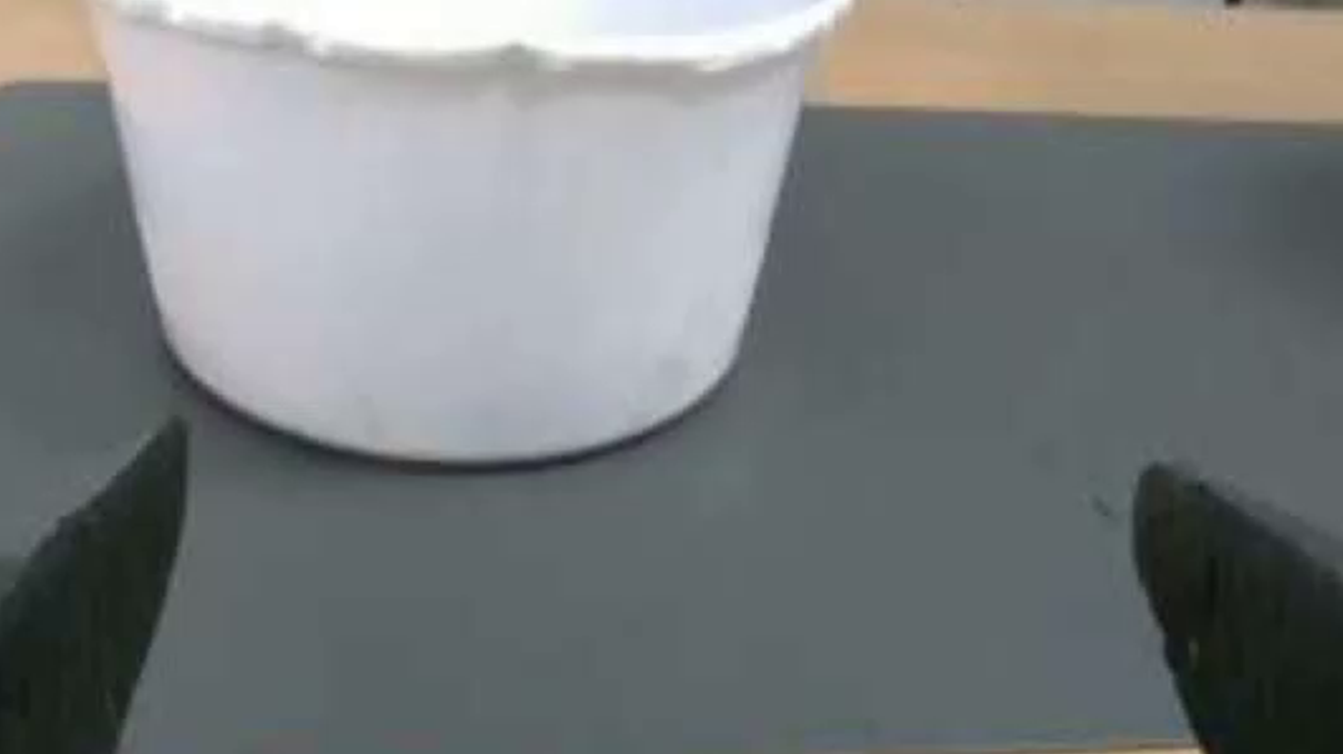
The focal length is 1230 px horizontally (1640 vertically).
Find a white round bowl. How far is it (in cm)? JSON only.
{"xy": [456, 120], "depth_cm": 30.4}
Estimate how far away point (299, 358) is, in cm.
34.3
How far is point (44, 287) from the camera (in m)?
0.423
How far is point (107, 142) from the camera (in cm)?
53.4
